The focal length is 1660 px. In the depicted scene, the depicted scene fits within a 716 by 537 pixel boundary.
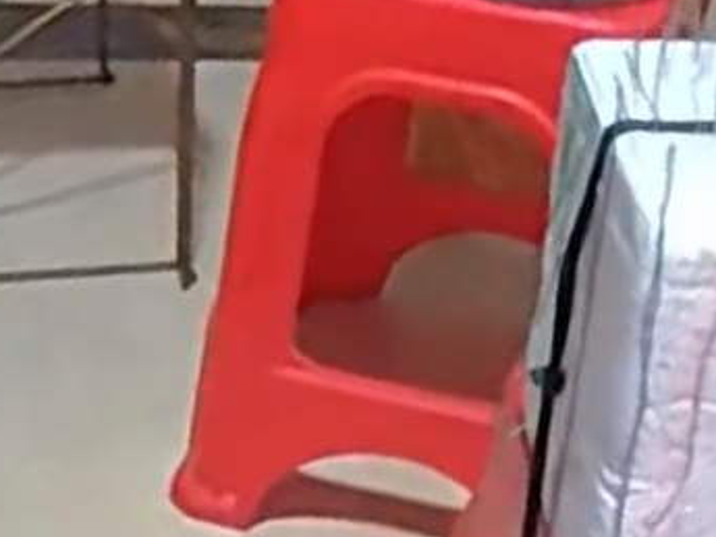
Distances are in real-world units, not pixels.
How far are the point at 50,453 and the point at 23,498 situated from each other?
0.06 meters

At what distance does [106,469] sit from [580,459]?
0.85 metres

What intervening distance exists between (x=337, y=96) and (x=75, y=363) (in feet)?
1.45

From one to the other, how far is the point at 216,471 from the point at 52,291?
0.33 metres

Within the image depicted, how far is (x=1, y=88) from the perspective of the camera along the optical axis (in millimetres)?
1921

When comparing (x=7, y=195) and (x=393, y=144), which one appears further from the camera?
(x=7, y=195)

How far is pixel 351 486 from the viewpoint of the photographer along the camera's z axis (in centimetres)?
130.8

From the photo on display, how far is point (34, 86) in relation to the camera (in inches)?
75.93

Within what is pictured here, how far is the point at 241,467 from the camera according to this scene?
1.36 meters

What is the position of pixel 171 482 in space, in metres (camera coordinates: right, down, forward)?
(-0.154, 0.178, 1.385)

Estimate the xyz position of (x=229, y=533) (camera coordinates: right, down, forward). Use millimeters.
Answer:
(-104, 215, 1348)

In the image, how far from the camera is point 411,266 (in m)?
1.67

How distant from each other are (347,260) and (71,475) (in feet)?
1.36

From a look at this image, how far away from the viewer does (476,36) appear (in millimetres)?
1147

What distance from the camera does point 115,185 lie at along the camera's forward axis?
5.781ft

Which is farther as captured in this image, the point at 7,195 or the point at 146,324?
the point at 7,195

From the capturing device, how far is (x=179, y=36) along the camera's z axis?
197.2 centimetres

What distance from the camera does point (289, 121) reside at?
122.7 centimetres

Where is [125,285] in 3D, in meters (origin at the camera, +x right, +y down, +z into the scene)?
(-0.223, 0.016, 1.614)

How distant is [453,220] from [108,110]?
0.49 m
